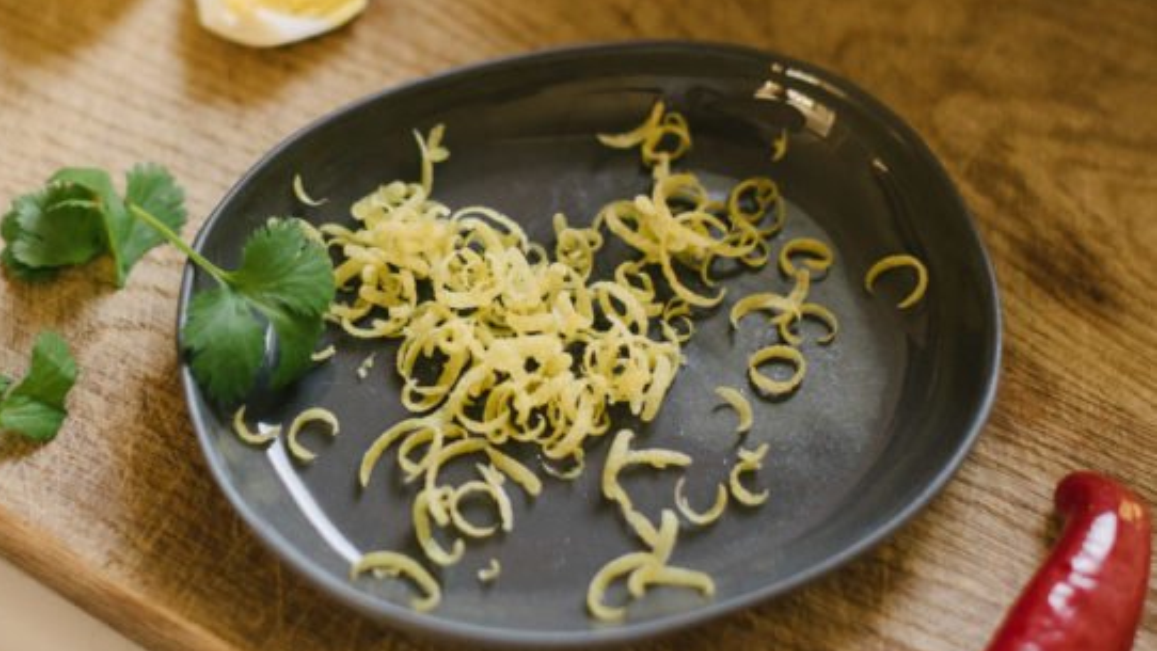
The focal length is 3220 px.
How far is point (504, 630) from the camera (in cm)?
51.5
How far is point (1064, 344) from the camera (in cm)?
56.2
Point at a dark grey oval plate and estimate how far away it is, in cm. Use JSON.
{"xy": [549, 167], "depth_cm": 57.1}
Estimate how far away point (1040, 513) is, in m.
0.54
